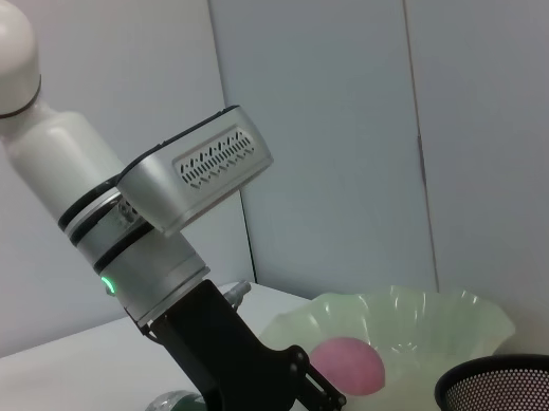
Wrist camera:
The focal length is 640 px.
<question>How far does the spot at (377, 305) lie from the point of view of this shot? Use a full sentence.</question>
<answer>Seen from the camera, the spot at (377, 305) lies at a depth of 65.4cm.</answer>
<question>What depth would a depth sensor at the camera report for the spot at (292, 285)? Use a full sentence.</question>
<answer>In camera coordinates, the spot at (292, 285) has a depth of 90.3cm.</answer>
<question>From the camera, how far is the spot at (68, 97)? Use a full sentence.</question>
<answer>From where the picture was taken, the spot at (68, 97) is about 81.9cm away.</answer>
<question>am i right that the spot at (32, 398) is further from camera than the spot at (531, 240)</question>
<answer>yes</answer>
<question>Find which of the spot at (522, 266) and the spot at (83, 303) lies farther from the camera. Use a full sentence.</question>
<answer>Between the spot at (83, 303) and the spot at (522, 266), the one that lies farther from the camera is the spot at (83, 303).</answer>
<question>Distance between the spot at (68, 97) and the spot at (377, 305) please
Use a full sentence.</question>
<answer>The distance from the spot at (68, 97) to the spot at (377, 305) is 47.0cm.</answer>
